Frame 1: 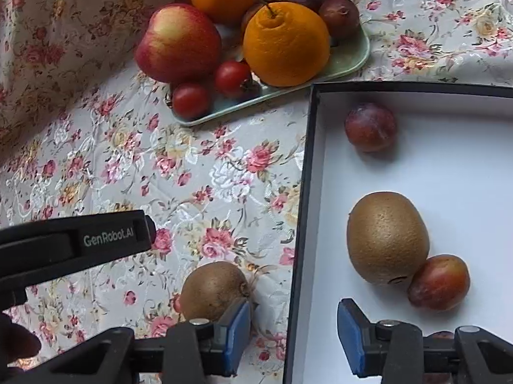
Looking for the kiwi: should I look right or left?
Right.

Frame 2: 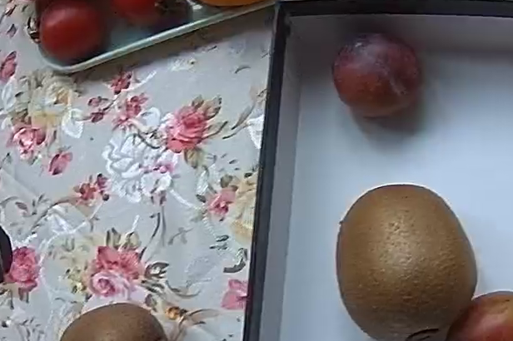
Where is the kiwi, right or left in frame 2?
Right.

